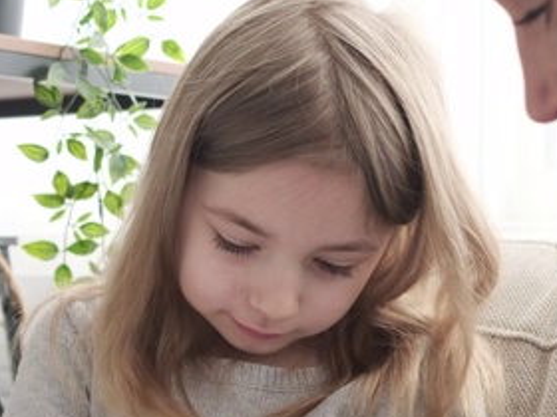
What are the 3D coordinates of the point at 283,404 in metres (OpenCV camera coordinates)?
(0.00, 0.16, 1.26)

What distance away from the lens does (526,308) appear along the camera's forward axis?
1276 mm

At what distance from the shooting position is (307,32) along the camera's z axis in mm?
1251

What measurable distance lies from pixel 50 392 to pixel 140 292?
108 mm

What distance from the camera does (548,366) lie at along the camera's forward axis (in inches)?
47.9

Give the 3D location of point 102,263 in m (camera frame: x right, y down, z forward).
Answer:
(-0.19, 0.06, 1.74)

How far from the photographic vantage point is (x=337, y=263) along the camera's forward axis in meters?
1.20

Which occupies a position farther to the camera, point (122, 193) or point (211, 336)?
point (122, 193)

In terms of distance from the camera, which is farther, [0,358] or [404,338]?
[0,358]

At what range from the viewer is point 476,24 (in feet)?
6.10

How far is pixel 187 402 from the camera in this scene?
4.15 feet

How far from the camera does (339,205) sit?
1175mm

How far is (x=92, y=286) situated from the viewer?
4.55 ft

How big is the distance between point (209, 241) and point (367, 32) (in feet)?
0.70

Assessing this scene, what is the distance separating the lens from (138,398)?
1238 millimetres

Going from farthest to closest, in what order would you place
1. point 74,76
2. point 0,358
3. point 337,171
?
point 0,358, point 74,76, point 337,171

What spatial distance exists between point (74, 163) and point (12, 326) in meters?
0.39

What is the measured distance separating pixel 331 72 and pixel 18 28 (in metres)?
0.62

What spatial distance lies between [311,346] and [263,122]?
0.22 m

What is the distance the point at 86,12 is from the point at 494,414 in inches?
28.6

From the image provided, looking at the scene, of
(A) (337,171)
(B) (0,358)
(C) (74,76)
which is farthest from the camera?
(B) (0,358)

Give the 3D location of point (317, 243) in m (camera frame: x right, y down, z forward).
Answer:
(0.03, 0.03, 1.17)

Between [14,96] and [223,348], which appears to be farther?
[14,96]
